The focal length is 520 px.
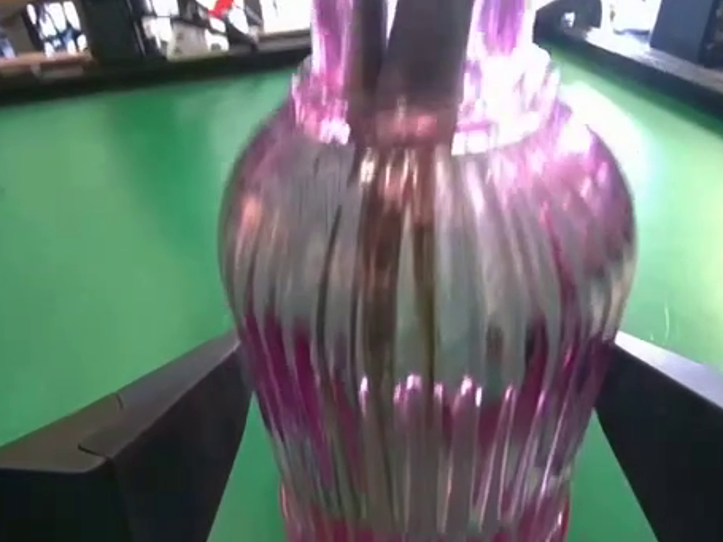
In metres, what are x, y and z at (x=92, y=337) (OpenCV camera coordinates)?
(-0.097, 0.024, 0.190)

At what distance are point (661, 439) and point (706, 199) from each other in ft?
0.666

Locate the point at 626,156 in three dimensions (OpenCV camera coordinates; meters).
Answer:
(0.146, -0.063, 0.275)

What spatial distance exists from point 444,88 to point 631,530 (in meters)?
0.115

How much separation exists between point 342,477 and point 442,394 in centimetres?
2.5

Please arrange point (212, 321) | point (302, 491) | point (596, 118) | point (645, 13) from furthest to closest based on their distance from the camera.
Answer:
point (645, 13) → point (596, 118) → point (212, 321) → point (302, 491)

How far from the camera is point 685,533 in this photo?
2.99 inches

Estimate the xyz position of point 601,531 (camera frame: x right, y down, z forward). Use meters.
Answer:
(0.057, 0.062, 0.120)

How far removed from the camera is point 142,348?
18.3cm

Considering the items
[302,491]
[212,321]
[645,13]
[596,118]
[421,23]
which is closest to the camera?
[421,23]

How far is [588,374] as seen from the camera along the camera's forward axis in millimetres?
80

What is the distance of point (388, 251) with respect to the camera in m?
0.067

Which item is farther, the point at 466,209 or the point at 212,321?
the point at 212,321

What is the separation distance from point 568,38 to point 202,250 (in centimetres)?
37.5

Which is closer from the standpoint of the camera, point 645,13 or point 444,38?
point 444,38

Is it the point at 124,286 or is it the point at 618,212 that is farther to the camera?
the point at 124,286

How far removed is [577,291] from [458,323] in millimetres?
18

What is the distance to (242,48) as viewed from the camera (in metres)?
0.456

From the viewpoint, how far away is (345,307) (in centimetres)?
6.9

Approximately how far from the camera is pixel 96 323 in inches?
7.72

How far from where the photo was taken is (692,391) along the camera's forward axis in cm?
7.3

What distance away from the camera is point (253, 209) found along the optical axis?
75 mm

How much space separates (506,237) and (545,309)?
0.012 meters
